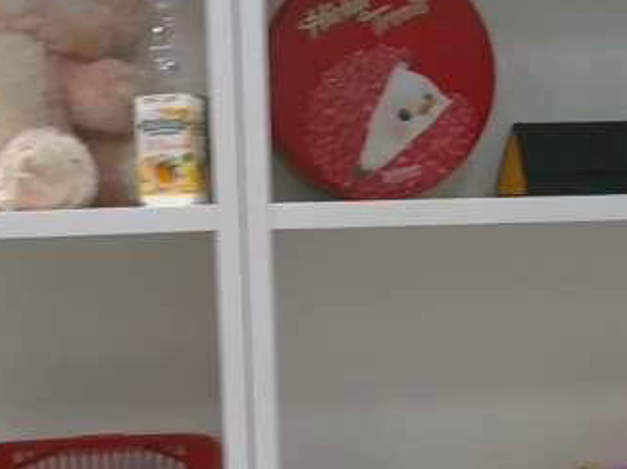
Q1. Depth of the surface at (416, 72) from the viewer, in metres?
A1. 0.700

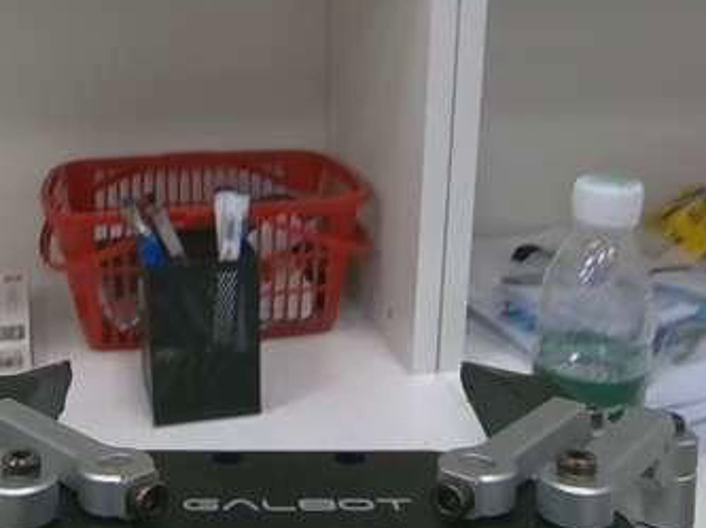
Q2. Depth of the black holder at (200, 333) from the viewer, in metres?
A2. 0.514

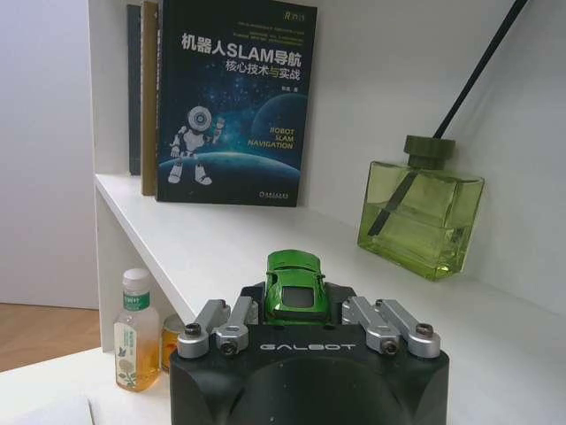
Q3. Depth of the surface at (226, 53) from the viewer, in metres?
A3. 0.431

